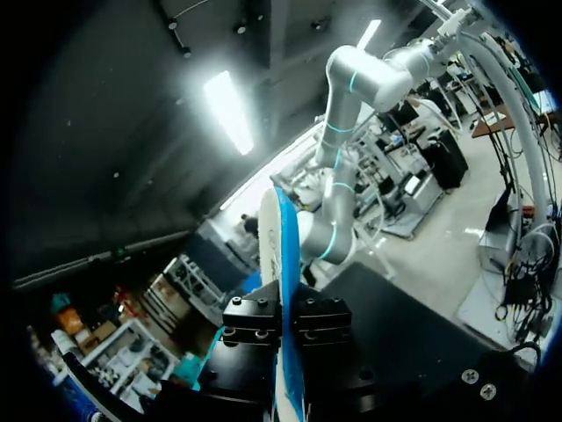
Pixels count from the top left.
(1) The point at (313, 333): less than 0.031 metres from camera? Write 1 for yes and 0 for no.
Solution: 0
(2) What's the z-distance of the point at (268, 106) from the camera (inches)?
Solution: 123.3 inches
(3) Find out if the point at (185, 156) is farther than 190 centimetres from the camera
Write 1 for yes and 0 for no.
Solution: 1
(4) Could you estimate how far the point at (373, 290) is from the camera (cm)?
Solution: 47.8 centimetres
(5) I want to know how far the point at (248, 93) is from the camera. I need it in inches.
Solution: 98.0 inches
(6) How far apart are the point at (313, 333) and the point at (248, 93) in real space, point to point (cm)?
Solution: 322.3 centimetres
